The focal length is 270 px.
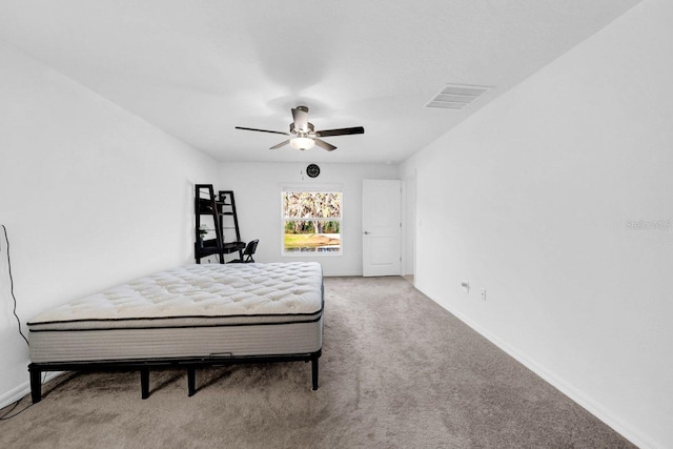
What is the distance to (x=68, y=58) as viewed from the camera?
6.34 ft

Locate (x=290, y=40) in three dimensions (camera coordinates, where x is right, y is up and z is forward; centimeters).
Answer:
(-29, 119, 173)

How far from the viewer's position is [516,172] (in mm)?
2348

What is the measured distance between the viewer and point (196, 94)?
2471mm

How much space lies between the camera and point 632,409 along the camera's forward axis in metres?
1.49

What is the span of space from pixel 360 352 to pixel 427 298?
2.03 metres

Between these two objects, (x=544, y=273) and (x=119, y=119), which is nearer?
(x=544, y=273)

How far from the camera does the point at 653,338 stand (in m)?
1.40

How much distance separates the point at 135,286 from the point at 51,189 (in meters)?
0.99

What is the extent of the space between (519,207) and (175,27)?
9.37ft

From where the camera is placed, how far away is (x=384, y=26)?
1.62 m

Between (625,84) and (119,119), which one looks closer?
(625,84)

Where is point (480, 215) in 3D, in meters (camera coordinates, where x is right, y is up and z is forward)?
(1.54, 0.10, 2.87)

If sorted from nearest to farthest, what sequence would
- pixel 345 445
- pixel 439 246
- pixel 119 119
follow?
1. pixel 345 445
2. pixel 119 119
3. pixel 439 246

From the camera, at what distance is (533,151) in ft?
7.10

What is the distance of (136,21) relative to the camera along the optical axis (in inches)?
61.7

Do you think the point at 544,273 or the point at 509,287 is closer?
the point at 544,273

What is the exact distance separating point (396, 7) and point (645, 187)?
1661 millimetres

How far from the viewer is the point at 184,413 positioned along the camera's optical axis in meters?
1.69

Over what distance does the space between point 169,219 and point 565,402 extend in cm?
442

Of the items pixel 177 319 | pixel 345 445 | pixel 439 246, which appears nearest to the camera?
pixel 345 445

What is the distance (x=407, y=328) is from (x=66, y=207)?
334cm

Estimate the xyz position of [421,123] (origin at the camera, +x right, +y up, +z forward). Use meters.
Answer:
(1.03, 1.23, 3.26)
